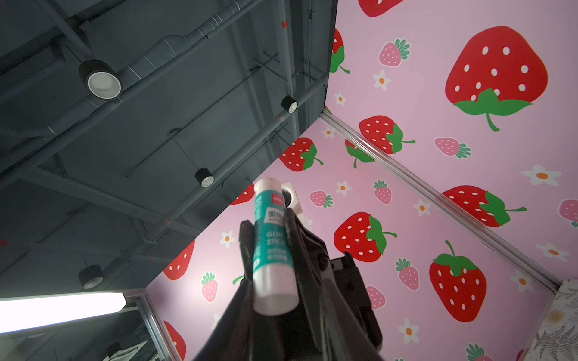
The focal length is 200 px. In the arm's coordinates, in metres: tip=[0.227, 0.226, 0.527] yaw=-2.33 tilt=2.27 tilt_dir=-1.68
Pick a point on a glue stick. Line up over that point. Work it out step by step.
Glue stick: pixel (275, 301)
Where the gripper would land: (286, 292)
Offset right in the image ~ -0.007 m
Offset up in the image ~ -0.013 m
Image right, in the arm's axes = (cos(yaw), sin(yaw)) = (cos(-2.33), sin(-2.33)) = (-0.688, -0.725)
Image up, in the arm's axes = (-sin(yaw), cos(yaw)) = (0.725, -0.688)
Move = offset right * image right + offset up * image up = -0.007 * (-0.688, -0.725) + (-0.013) * (0.725, -0.688) = (-0.005, 0.014) m
New position = tip + move = (0.227, 0.226) + (-0.005, 0.014) = (0.222, 0.240) m
Length of the move = sqrt((-0.005)**2 + 0.014**2) = 0.015 m
Lined up to begin with (within 0.02 m)? 0.015 < 0.02, so yes
